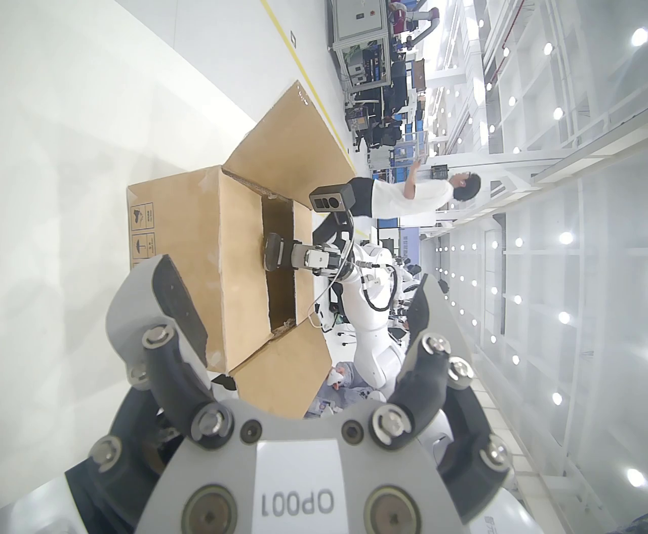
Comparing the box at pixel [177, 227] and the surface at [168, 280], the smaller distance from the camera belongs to the surface at [168, 280].
